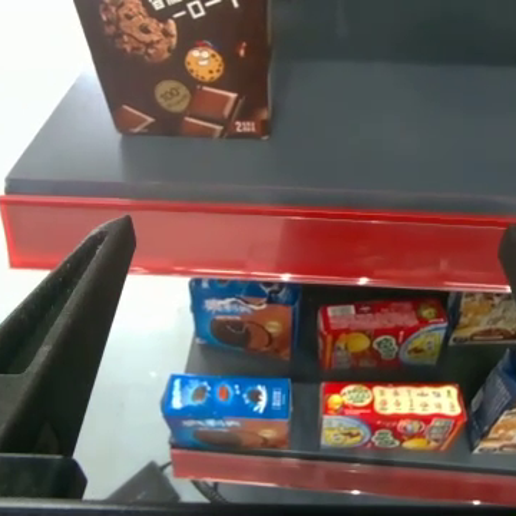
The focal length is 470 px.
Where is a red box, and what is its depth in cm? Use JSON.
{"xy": [383, 416], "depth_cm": 47.9}
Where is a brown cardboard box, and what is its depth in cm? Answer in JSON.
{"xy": [179, 49], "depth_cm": 22.5}
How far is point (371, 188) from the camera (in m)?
0.233
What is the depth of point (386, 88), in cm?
29.4
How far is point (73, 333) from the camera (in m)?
0.092
